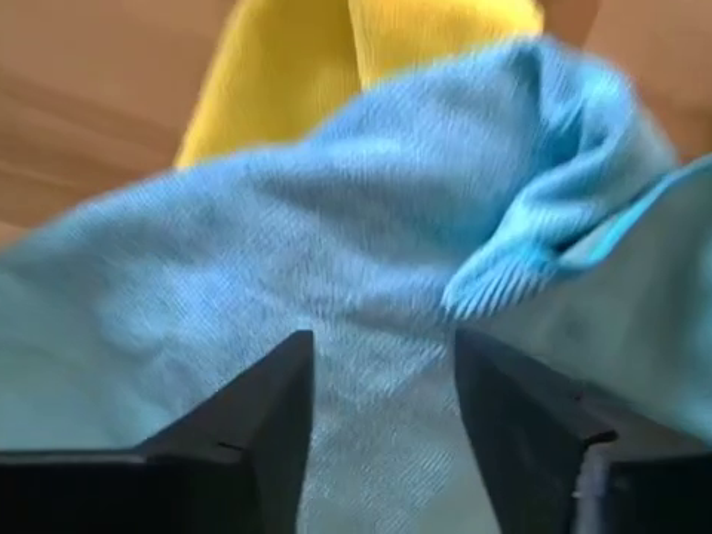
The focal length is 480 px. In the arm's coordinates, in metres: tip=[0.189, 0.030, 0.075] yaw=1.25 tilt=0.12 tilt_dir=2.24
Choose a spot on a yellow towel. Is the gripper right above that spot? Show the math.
Yellow towel: at (309, 68)
Spot straight below the gripper: (377, 309)
Gap right in the picture ≈ -0.019 m
Gap up in the picture ≈ 0.070 m
Picture right, in the arm's axes = (cos(yaw), sin(yaw)) = (cos(1.25), sin(1.25)) = (0.315, 0.949)
Picture up, in the arm's axes = (-sin(yaw), cos(yaw)) = (-0.949, 0.315)
Move = gap right × picture right + gap up × picture up = -0.019 × (0.315, 0.949) + 0.070 × (-0.949, 0.315) = (-0.072, 0.004) m
Target = tip + move = (0.189, 0.030) + (-0.072, 0.004) = (0.117, 0.034) m
Distance to move = √((-0.072)² + 0.004²) = 0.072 m
Lined up (within 0.02 m)? 0.072 ≥ 0.02, so no
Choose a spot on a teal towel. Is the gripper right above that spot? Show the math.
Teal towel: at (309, 267)
Spot straight below the gripper: (377, 309)
Gap right in the picture ≈ -0.020 m
Gap up in the picture ≈ 0.011 m
Picture right, in the arm's axes = (cos(yaw), sin(yaw)) = (cos(1.25), sin(1.25)) = (0.315, 0.949)
Picture up, in the arm's axes = (-sin(yaw), cos(yaw)) = (-0.949, 0.315)
Move = gap right × picture right + gap up × picture up = -0.020 × (0.315, 0.949) + 0.011 × (-0.949, 0.315) = (-0.017, -0.016) m
Target = tip + move = (0.189, 0.030) + (-0.017, -0.016) = (0.172, 0.014) m
Distance to move = √((-0.017)² + (-0.016)²) = 0.023 m
Lined up (within 0.02 m)? 0.023 ≥ 0.02, so no
